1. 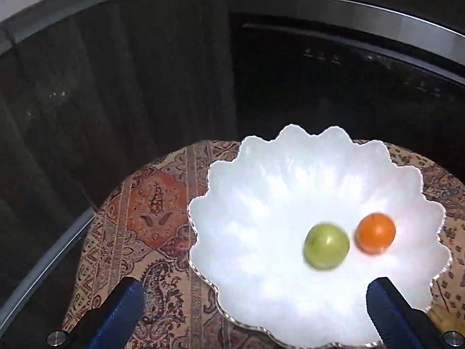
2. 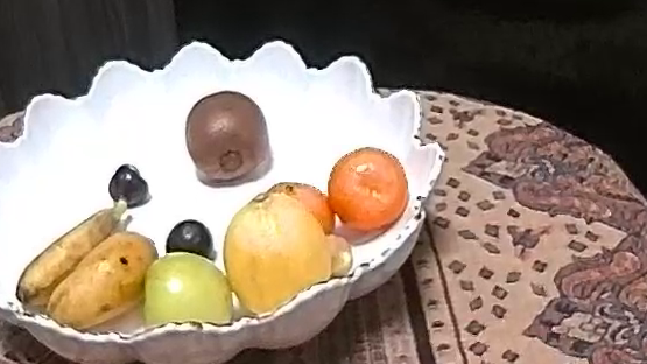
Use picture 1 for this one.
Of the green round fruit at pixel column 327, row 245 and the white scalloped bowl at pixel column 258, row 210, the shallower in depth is the green round fruit.
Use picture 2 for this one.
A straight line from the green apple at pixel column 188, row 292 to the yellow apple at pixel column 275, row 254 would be 47 millimeters long.
